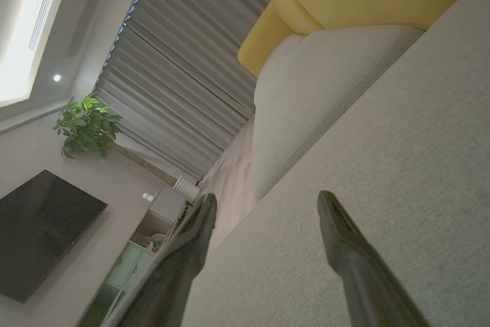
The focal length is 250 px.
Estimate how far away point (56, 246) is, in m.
2.164
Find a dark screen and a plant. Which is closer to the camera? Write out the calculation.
Dark screen: at (14, 231), depth: about 202.5 cm
Plant: at (85, 124), depth: about 298.9 cm
Compare the depths: 202.5 < 298.9
Closer: dark screen
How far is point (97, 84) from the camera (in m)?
3.652
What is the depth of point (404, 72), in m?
0.327
